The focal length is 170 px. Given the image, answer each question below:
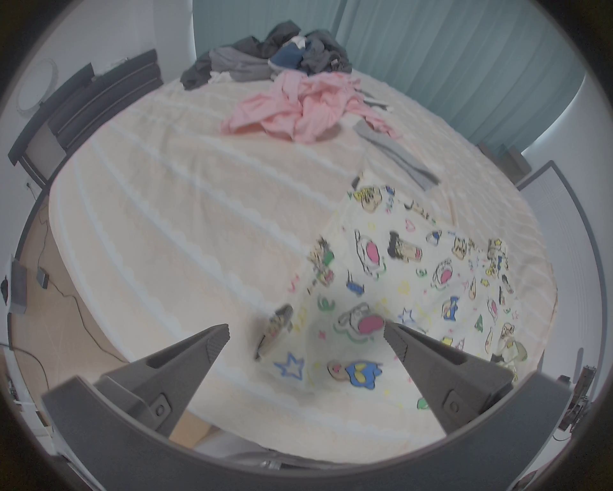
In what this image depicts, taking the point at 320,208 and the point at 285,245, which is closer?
the point at 285,245

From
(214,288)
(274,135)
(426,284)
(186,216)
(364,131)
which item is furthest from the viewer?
(364,131)

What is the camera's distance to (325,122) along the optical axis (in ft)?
0.83

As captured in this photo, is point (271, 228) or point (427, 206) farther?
point (427, 206)

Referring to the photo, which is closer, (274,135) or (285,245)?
(285,245)

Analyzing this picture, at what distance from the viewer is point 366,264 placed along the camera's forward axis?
0.20 meters

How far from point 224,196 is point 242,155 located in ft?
0.28

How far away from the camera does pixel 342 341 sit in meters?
0.15

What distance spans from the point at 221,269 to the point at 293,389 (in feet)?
0.49

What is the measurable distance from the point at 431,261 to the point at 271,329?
0.833ft

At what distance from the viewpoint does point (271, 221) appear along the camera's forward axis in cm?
20.3

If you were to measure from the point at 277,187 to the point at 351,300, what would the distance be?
17.4cm

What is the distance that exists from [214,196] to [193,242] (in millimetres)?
70

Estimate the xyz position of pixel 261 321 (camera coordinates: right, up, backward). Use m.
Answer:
(-0.046, -0.077, -0.156)

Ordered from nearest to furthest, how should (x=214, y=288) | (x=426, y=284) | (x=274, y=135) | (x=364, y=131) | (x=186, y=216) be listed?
(x=214, y=288) → (x=186, y=216) → (x=426, y=284) → (x=274, y=135) → (x=364, y=131)

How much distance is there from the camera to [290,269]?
0.18 meters

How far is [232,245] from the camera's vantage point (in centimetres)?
18.1

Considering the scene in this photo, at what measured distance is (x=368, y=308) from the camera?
16.6 cm

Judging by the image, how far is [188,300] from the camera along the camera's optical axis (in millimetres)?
150

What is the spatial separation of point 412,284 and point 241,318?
0.22 meters

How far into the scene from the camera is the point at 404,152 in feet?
1.05

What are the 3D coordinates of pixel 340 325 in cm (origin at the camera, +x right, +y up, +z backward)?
(3.4, -8.0, -15.4)

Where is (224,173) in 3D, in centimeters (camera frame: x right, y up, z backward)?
(-12.0, 10.6, -21.7)
